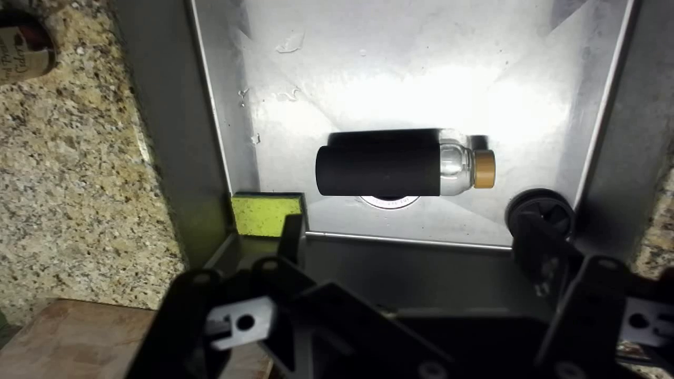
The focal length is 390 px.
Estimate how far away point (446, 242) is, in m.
0.623
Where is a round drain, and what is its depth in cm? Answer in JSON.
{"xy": [391, 203], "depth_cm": 61.1}
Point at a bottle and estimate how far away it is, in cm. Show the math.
Pixel: (379, 171)
Edges: (315, 168), (494, 160)
Apparent size = √((494 − 315)² + (168 − 160)²) = 179 px
True size ≈ 23.4 cm
Distance = focal length × true size / apparent size = 390 × 23.4 / 179 = 51.0 cm
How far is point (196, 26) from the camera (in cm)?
53.2
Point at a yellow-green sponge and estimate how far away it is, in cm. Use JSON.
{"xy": [266, 215], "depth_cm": 66.1}
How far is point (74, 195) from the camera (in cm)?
50.2
